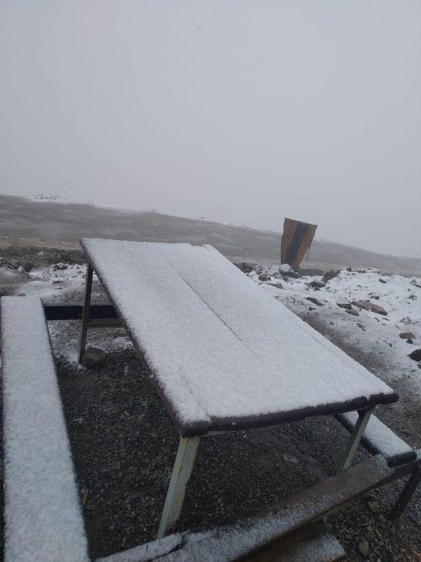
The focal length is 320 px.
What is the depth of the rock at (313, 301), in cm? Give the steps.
Opposite edges: (306, 297), (322, 306)
Physical span ≈ 39.3 cm
Apparent span = √((322 - 306)² + (306 - 297)²) = 18 px
Depth = focal length · physical span / apparent span = 320 · 39.3 / 18 = 698.7 cm
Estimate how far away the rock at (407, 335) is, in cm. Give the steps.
Opposite edges: (399, 336), (414, 335)
Physical span ≈ 27.2 cm
Apparent span = √((414 - 399)² + (336 - 335)²) = 15 px
Depth = focal length · physical span / apparent span = 320 · 27.2 / 15 = 580.3 cm
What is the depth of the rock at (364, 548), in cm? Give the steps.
Opposite edges: (363, 539), (363, 557)
Physical span ≈ 11.9 cm
Apparent span = 557 - 539 = 18 px
Depth = focal length · physical span / apparent span = 320 · 11.9 / 18 = 211.6 cm
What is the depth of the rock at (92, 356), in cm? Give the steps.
Opposite edges: (82, 357), (106, 357)
Physical span ≈ 26.3 cm
Apparent span = 106 - 82 = 24 px
Depth = focal length · physical span / apparent span = 320 · 26.3 / 24 = 350.7 cm
